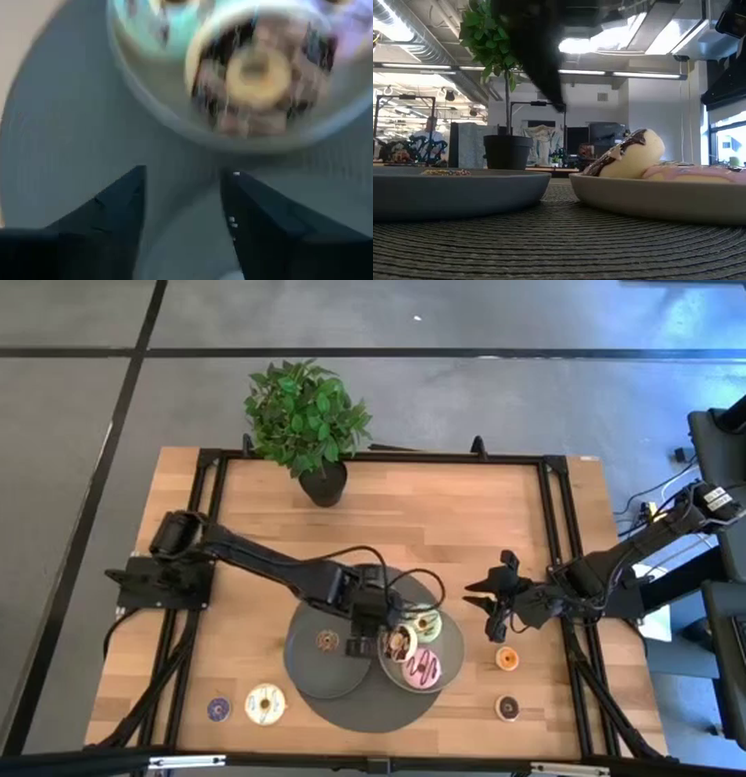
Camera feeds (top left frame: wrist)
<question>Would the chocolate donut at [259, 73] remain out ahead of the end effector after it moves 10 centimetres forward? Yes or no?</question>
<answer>no</answer>
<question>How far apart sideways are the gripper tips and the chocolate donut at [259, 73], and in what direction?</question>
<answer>1.9 inches to the right</answer>
